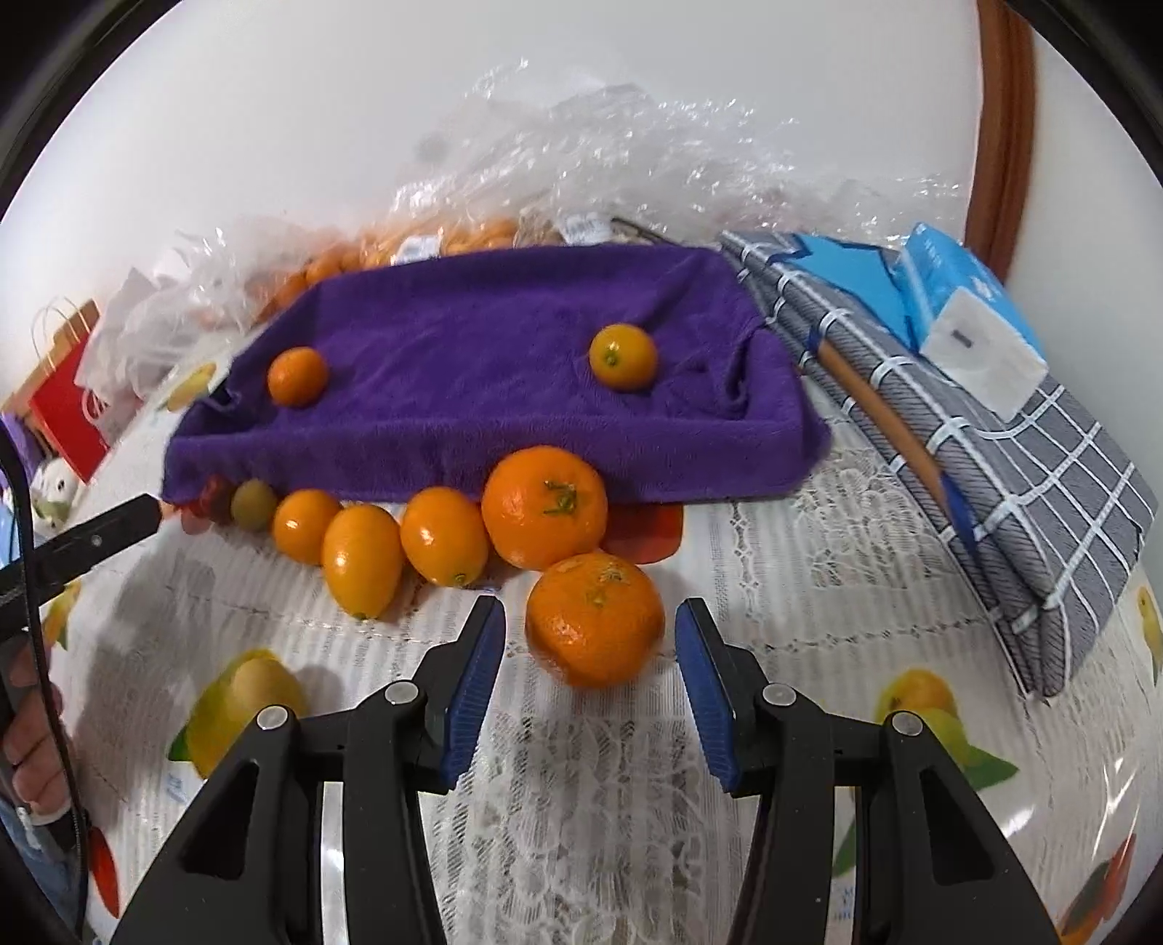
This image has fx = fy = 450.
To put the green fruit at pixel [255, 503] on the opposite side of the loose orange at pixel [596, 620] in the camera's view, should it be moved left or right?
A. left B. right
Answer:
B. right
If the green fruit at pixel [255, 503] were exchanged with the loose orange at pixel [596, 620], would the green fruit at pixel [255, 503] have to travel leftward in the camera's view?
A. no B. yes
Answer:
A. no
